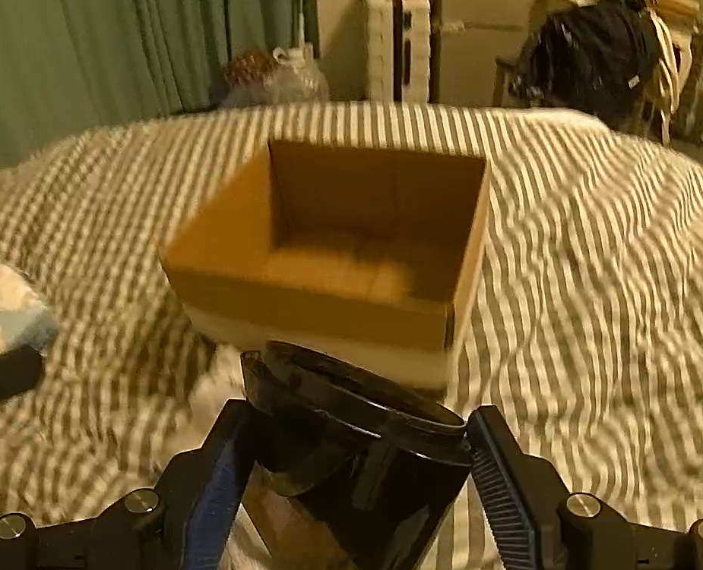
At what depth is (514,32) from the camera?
1.845 m

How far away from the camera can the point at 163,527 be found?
0.071 m

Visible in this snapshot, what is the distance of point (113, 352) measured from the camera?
417 mm

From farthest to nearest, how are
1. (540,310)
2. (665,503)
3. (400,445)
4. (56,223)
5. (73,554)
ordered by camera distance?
(56,223)
(540,310)
(665,503)
(400,445)
(73,554)

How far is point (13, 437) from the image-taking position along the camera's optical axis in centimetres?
33.4

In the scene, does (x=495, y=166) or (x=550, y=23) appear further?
(x=550, y=23)

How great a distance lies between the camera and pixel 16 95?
1113 mm

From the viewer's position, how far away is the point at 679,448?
307mm

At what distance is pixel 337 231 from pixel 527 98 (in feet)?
3.908

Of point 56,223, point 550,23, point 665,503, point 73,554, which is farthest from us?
point 550,23

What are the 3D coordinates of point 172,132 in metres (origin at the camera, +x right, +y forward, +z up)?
(-0.280, 0.666, 0.238)

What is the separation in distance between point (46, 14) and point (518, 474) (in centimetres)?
188.1

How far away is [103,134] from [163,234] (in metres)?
0.294

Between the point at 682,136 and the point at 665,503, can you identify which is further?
the point at 682,136

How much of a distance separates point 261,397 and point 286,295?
0.640 feet

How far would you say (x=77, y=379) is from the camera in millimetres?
394

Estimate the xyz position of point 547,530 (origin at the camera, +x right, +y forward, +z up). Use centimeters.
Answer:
(3.4, 6.8, -4.3)

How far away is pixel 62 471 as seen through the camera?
0.311 m

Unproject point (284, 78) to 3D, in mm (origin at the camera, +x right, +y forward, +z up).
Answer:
(-273, 1753, 835)

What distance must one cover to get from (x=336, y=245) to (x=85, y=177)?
395mm

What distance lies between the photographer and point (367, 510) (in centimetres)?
9.7

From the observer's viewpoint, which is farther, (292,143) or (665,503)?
(292,143)

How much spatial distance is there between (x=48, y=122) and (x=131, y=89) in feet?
2.578
